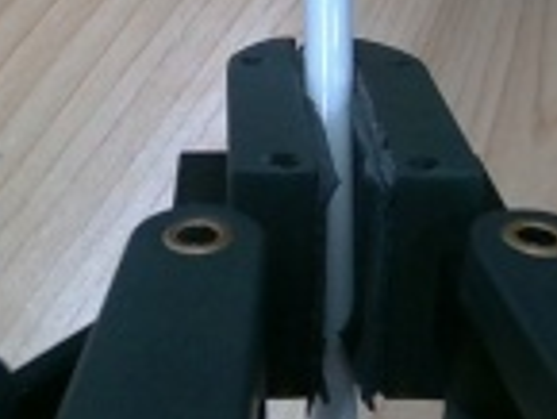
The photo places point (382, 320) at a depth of 3.4 inches.
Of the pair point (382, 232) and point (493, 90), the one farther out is point (493, 90).
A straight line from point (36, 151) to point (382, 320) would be 4.8 inches long.
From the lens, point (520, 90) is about 7.7 inches away.
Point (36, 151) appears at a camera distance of 7.4 inches.
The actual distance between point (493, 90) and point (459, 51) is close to 0.5 inches.
